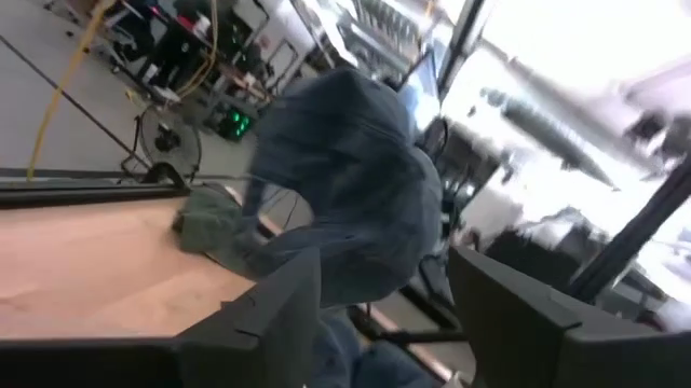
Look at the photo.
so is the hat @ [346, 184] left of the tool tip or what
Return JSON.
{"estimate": true}
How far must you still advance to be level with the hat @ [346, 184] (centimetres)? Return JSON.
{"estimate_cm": 14.3}
